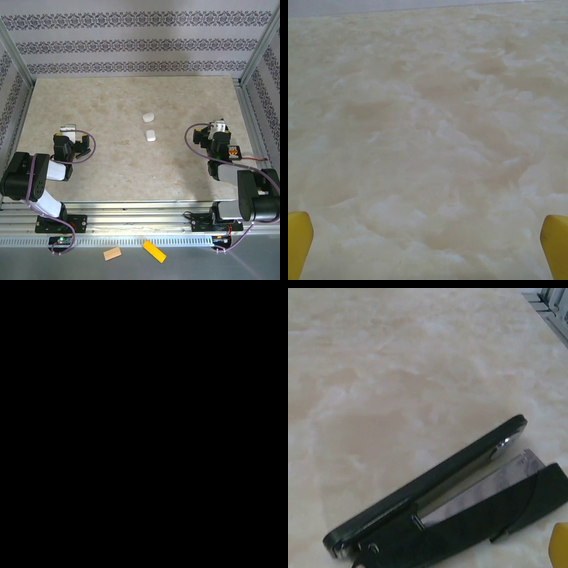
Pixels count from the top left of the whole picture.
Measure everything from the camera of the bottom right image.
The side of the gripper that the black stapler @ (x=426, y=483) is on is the right.
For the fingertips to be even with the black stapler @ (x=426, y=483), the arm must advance 3 inches.
